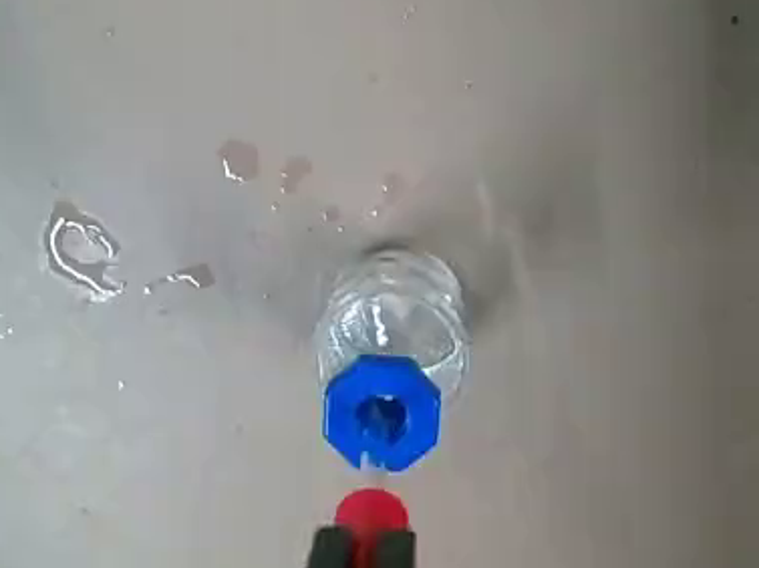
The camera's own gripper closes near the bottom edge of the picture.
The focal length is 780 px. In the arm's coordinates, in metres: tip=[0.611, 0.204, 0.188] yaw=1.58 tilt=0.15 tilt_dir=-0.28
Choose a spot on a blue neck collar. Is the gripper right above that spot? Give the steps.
Blue neck collar: at (381, 413)
Spot straight below the gripper: (380, 495)
Error right in the image ≈ -0.004 m
Error up in the image ≈ -0.004 m
Image right, in the arm's axes = (cos(yaw), sin(yaw)) = (cos(1.58), sin(1.58)) = (-0.009, 1.000)
Image up, in the arm's axes = (-sin(yaw), cos(yaw)) = (-1.000, -0.009)
Move = error right × image right + error up × image up = -0.004 × (-0.009, 1.000) + (-0.004) × (-1.000, -0.009) = (0.004, -0.004) m
Goal = tip + move = (0.611, 0.204) + (0.004, -0.004) = (0.615, 0.200) m
Distance to move = √(0.004² + (-0.004)²) = 0.006 m
Lined up (within 0.02 m)? 0.006 < 0.02, so yes
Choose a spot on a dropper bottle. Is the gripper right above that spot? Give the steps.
Dropper bottle: at (397, 309)
Spot straight below the gripper: (380, 495)
Error right in the image ≈ -0.002 m
Error up in the image ≈ 0.018 m
Image right, in the arm's axes = (cos(yaw), sin(yaw)) = (cos(1.58), sin(1.58)) = (-0.009, 1.000)
Image up, in the arm's axes = (-sin(yaw), cos(yaw)) = (-1.000, -0.009)
Move = error right × image right + error up × image up = -0.002 × (-0.009, 1.000) + 0.018 × (-1.000, -0.009) = (-0.018, -0.002) m
Goal = tip + move = (0.611, 0.204) + (-0.018, -0.002) = (0.593, 0.202) m
Distance to move = √((-0.018)² + (-0.002)²) = 0.018 m
Lined up (within 0.02 m)? 0.018 < 0.02, so yes
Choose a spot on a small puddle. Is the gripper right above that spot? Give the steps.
Small puddle: at (81, 252)
Spot straight below the gripper: (380, 495)
Error right in the image ≈ -0.141 m
Error up in the image ≈ 0.024 m
Image right, in the arm's axes = (cos(yaw), sin(yaw)) = (cos(1.58), sin(1.58)) = (-0.009, 1.000)
Image up, in the arm's axes = (-sin(yaw), cos(yaw)) = (-1.000, -0.009)
Move = error right × image right + error up × image up = -0.141 × (-0.009, 1.000) + 0.024 × (-1.000, -0.009) = (-0.023, -0.141) m
Goal = tip + move = (0.611, 0.204) + (-0.023, -0.141) = (0.588, 0.063) m
Distance to move = √((-0.023)² + (-0.141)²) = 0.143 m
Lined up (within 0.02 m)? 0.143 ≥ 0.02, so no
